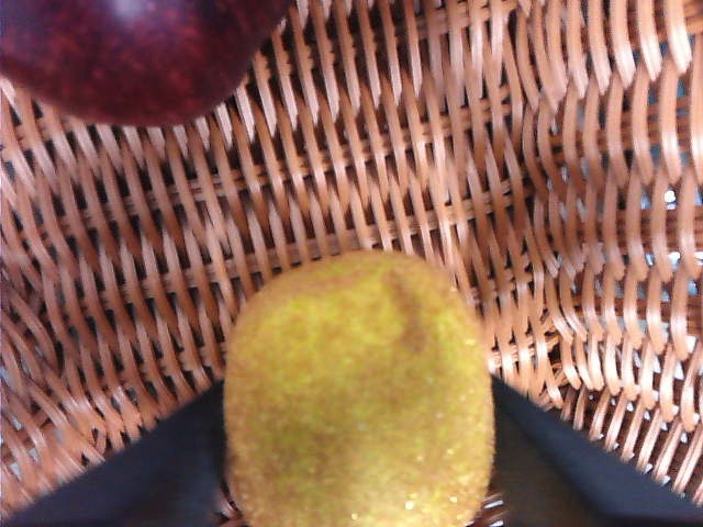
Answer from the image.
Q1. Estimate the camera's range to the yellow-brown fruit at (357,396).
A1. approx. 3.5in

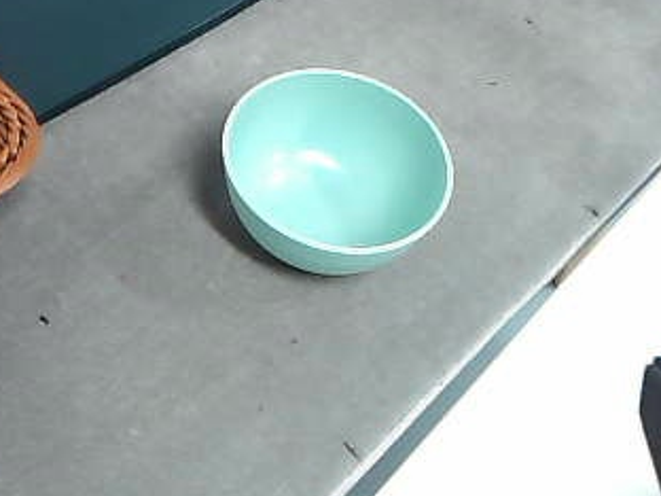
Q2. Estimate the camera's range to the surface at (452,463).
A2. approx. 18.6in

